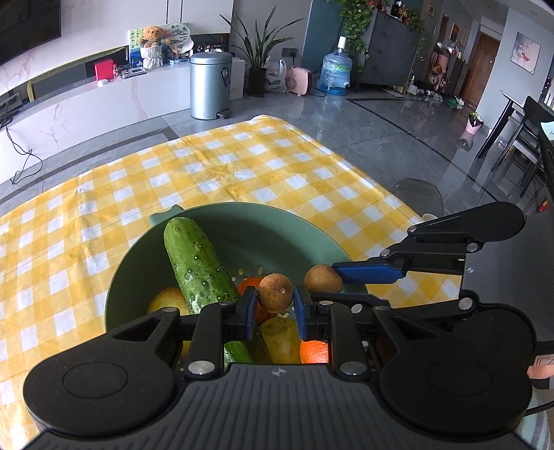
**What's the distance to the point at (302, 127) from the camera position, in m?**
Approx. 1.489 metres.

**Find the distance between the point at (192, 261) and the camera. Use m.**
Approx. 0.172 metres.

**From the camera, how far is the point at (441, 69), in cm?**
Approx. 323.7 centimetres.

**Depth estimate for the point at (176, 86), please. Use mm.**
Approx. 1340 millimetres.

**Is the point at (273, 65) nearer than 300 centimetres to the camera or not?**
Yes.

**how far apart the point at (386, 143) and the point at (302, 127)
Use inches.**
Approx. 23.0 inches.

